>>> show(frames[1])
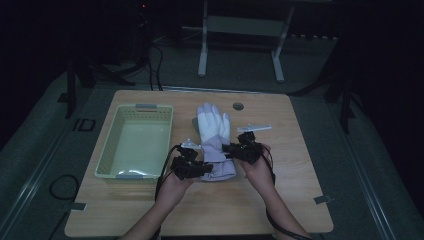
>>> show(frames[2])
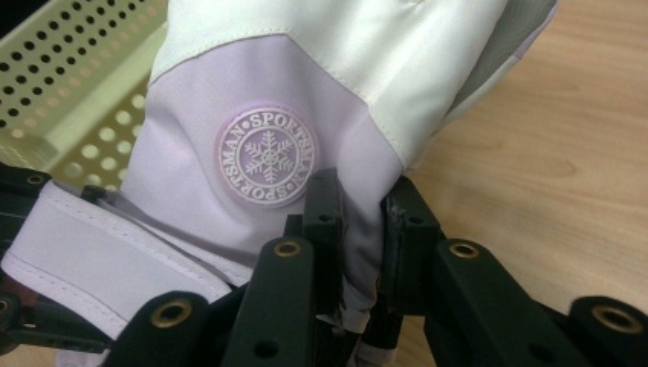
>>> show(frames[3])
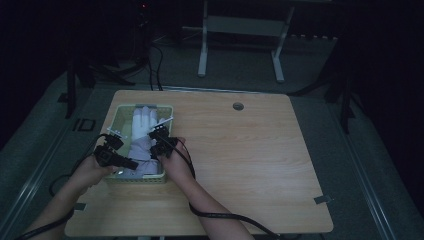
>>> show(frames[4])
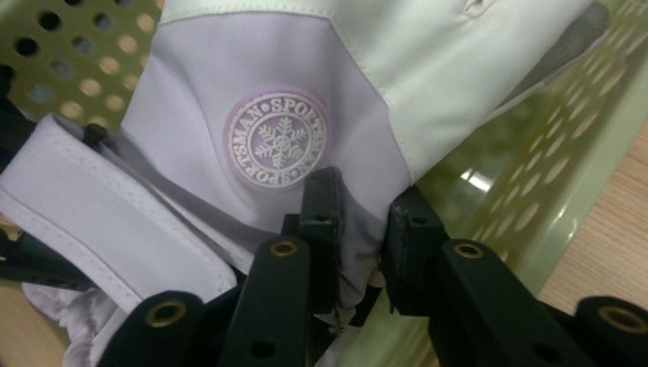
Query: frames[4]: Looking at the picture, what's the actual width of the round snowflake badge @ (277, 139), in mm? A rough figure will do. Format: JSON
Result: {"result_mm": 26}
